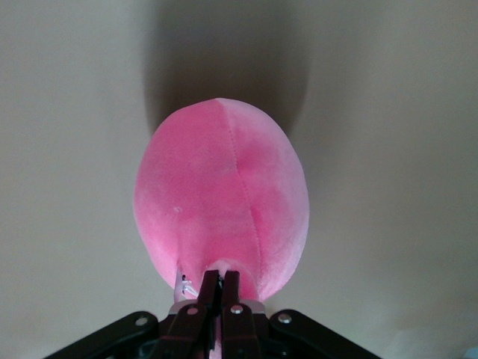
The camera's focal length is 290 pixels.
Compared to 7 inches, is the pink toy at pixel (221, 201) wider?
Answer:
No
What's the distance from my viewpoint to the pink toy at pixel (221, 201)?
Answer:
16.4 centimeters
